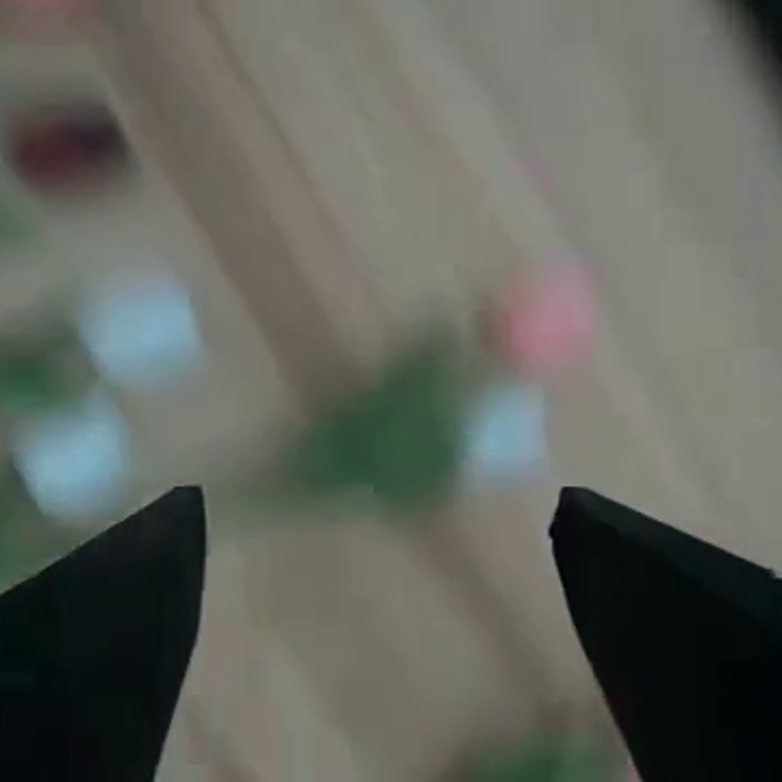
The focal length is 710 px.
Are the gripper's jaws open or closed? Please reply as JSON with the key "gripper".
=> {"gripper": "open"}
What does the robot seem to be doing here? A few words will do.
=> Reaching toward small colourful objects
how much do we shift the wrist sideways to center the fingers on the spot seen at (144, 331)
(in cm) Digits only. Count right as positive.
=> -8.4
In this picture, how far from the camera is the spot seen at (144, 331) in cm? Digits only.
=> 29.0
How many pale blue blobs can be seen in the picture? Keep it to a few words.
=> Three pale blue blobs
